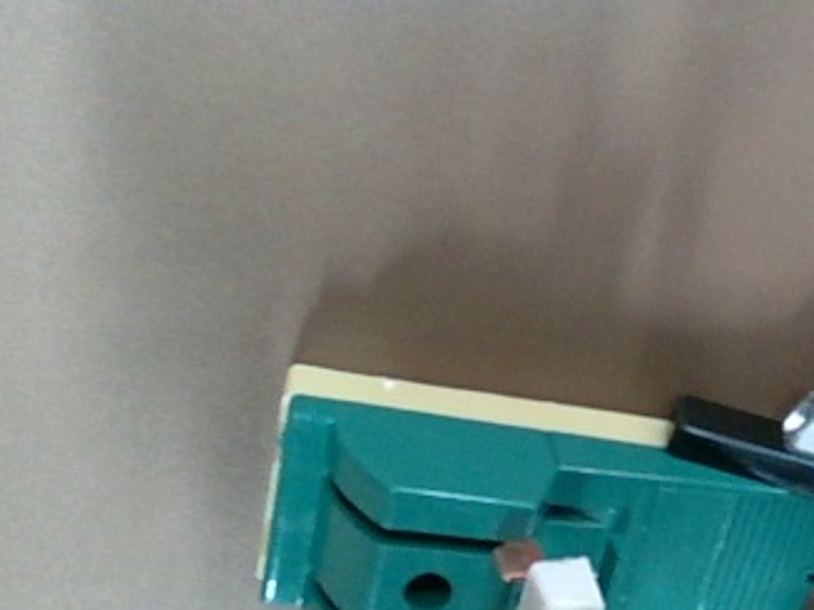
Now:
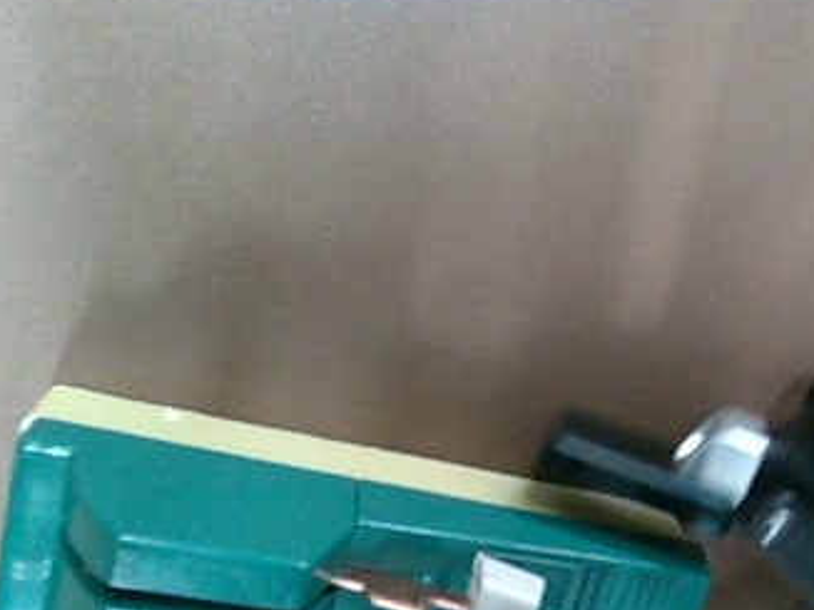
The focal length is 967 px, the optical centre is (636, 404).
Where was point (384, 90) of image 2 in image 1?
[555, 100]
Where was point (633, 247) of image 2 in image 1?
[761, 223]
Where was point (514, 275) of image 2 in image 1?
[660, 251]
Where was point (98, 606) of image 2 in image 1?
[371, 543]
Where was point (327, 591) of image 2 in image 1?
[534, 525]
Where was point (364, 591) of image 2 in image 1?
[562, 524]
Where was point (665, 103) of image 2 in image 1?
[790, 97]
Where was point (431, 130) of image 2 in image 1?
[593, 132]
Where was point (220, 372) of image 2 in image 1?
[418, 344]
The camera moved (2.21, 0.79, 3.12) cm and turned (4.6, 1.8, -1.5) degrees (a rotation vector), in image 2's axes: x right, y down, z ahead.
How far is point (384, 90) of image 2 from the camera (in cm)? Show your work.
In image 1: (555, 100)
Lens distortion: small
Without the rotation = (555, 100) rotated by (-4.6, -1.8, 1.5) degrees = (533, 180)
Disparity in x = 533 - 384 = 149 px
Pixels from centre = 533 - 636 = -103 px
Depth = (focal length * move right - pixels from centre * move ahead) / disparity = (967 * 2.21 - (-103) * 3.12) / 149 = (2137.07 - (-321.36)) / 149 = 2458.43 / 149 = 16.5 cm
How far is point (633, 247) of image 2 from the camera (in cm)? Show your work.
In image 1: (761, 223)
Lens distortion: small
Without the rotation = (761, 223) rotated by (-4.6, -1.8, 1.5) degrees = (733, 306)
Disparity in x = 733 - 633 = 100 px
Pixels from centre = 733 - 636 = 97 px
Depth = (focal length * move right - pixels from centre * move ahead) / disparity = (967 * 2.21 - 97 * 3.12) / 100 = (2137.07 - 302.64) / 100 = 1834.43 / 100 = 18.3 cm
